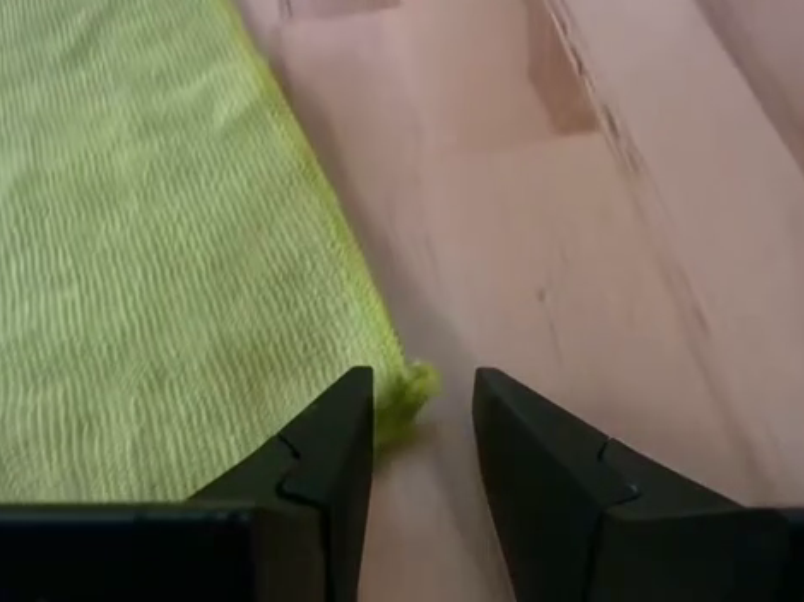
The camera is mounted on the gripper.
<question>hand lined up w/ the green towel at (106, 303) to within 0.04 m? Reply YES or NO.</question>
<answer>NO.</answer>
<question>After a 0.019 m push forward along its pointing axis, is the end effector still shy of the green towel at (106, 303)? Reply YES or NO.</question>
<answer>YES.</answer>
